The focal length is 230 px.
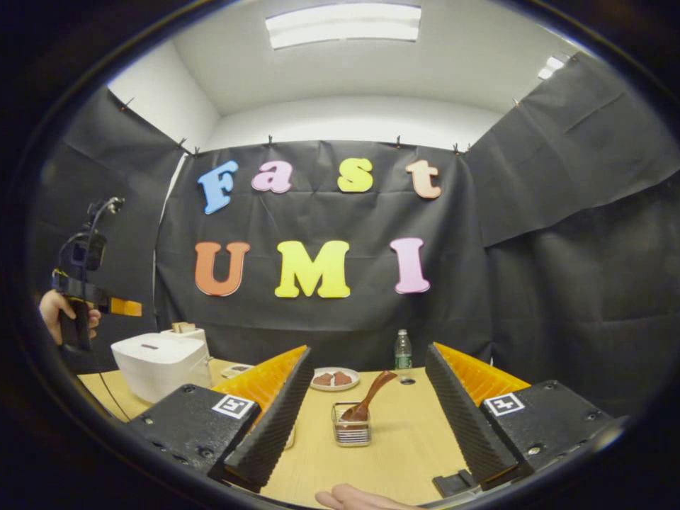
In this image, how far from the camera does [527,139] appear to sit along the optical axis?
1.952 ft

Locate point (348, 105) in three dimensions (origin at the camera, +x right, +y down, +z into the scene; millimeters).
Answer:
(21, -1644, 1725)

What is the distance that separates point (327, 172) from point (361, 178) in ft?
0.622

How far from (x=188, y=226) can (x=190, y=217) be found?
0.058 meters

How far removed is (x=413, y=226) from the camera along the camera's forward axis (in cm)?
107.9

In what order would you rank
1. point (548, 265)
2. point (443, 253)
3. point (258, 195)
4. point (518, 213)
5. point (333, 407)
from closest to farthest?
point (333, 407) → point (548, 265) → point (518, 213) → point (443, 253) → point (258, 195)

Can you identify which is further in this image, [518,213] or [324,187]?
[324,187]

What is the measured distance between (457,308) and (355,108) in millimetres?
2058

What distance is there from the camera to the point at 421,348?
0.933 metres

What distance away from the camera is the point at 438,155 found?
45.97 inches

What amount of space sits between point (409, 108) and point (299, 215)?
67.68 inches

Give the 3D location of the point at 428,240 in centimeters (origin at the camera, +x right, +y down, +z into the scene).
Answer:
(42.4, -8.2, 103.5)

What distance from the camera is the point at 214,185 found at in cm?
112.0

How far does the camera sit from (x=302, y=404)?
1.695 feet

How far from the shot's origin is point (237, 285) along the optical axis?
1017 millimetres

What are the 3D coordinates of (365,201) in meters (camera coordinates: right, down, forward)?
(0.128, -0.311, 1.127)

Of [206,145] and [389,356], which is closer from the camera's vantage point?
[389,356]

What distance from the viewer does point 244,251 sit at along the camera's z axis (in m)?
1.065

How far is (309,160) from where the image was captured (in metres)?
1.172

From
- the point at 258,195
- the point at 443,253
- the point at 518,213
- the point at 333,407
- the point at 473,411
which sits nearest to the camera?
the point at 473,411

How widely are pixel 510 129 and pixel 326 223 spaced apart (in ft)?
3.627

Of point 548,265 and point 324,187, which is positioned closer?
point 548,265

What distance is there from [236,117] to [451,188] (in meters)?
2.242
